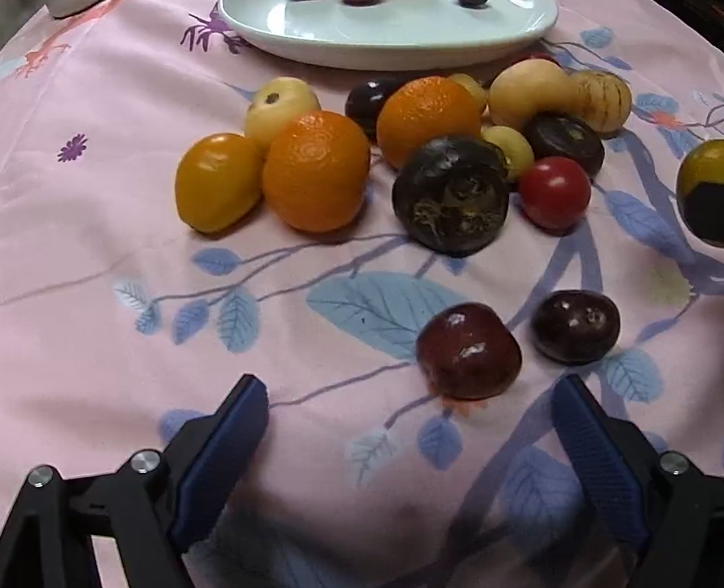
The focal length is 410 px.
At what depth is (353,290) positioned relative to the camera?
0.151 metres

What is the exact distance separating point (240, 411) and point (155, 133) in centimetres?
18.6

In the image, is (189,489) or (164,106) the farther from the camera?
(164,106)

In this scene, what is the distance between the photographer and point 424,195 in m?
0.139

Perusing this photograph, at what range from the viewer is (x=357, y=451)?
0.343ft

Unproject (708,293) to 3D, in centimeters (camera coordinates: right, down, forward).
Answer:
(14.4, 0.3, 12.7)

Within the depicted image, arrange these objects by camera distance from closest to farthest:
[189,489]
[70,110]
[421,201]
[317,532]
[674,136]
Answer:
[189,489], [317,532], [421,201], [674,136], [70,110]

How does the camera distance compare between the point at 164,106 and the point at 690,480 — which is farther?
the point at 164,106

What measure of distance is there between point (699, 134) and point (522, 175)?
17.2cm

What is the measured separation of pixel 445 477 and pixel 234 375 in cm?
7.7

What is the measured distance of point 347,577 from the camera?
93 mm

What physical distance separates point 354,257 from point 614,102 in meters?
0.160

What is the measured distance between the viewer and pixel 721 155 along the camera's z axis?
0.091m

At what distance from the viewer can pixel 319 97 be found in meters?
0.212

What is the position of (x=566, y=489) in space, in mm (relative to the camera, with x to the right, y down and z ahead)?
(51, 52, 89)

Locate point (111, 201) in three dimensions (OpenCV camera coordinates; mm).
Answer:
(-131, -44, 181)

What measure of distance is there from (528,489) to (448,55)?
0.202 metres

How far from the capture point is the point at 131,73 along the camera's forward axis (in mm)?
246

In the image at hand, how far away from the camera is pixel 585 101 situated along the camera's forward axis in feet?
0.581

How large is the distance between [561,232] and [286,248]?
0.115 meters

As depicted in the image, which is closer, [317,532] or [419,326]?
[317,532]

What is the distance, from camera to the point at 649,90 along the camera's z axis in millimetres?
217

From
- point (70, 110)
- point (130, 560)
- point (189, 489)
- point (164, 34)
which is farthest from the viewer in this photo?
point (164, 34)
